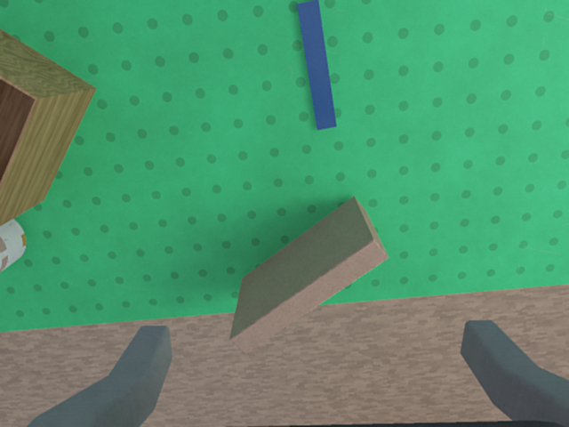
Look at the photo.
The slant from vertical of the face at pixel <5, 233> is 0°.
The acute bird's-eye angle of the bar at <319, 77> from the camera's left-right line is 79°.
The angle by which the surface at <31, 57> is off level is 90°.
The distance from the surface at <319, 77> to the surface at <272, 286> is 16.6 cm.
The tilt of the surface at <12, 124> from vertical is 90°.
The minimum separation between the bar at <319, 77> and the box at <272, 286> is 6.2 cm.
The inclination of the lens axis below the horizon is 69°.
